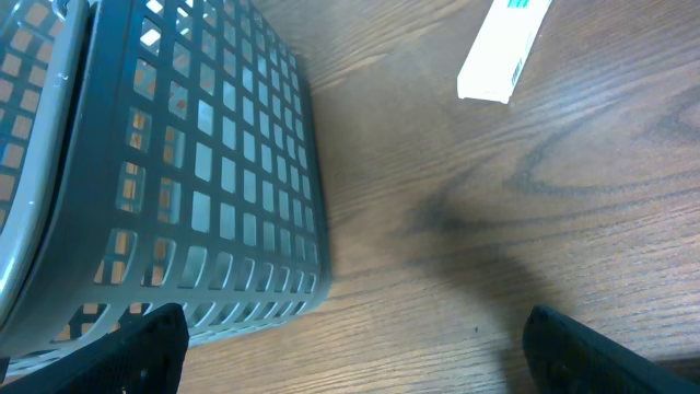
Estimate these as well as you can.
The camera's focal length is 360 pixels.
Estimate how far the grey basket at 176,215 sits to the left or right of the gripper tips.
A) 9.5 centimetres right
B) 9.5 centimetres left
B) 9.5 centimetres left

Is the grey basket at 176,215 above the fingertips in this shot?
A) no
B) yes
B) yes

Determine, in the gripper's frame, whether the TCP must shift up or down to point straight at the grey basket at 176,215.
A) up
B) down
B) down

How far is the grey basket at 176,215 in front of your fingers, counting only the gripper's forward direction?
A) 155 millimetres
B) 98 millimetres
B) 98 millimetres

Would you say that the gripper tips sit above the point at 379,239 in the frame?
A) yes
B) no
B) no

